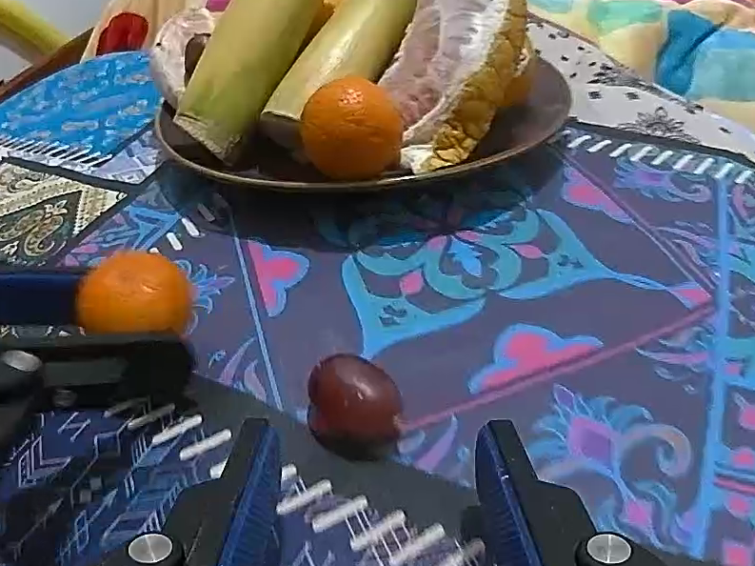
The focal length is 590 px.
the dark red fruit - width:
2.4 cm
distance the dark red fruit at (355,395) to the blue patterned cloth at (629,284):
10.3 cm
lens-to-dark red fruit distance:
14.2 cm
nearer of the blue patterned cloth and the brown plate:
The blue patterned cloth
